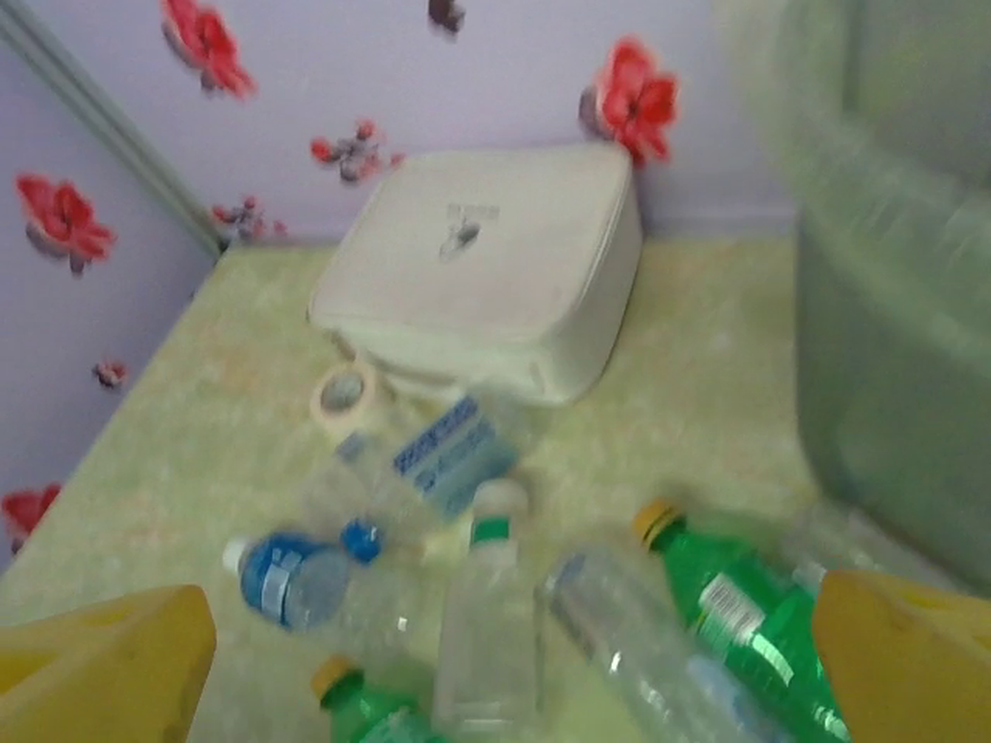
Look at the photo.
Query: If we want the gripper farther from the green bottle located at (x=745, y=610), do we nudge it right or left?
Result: left
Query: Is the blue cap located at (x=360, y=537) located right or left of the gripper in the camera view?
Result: left
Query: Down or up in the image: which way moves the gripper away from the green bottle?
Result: up
